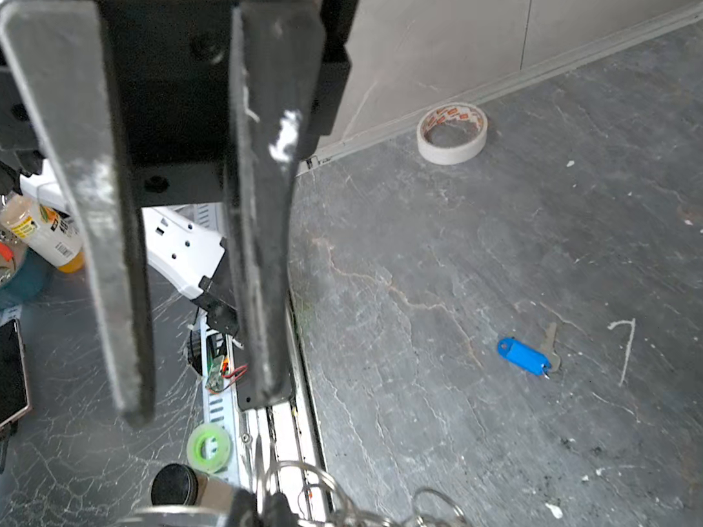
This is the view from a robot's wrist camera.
Which object has the greater depth, pixel [450, 224] or pixel [417, 409]? Depth comparison of pixel [450, 224] and pixel [417, 409]: the farther is pixel [450, 224].
Roughly how far is pixel [666, 290] from pixel [503, 111] in the actual scene? The real-world distance between pixel [666, 290] and pixel [503, 111] is approximately 29.9 cm.
Pixel [44, 42] closer than 20 cm to the lens? Answer yes or no. yes
Is pixel [503, 111] at a shallower depth than pixel [601, 229]? Answer yes or no. no
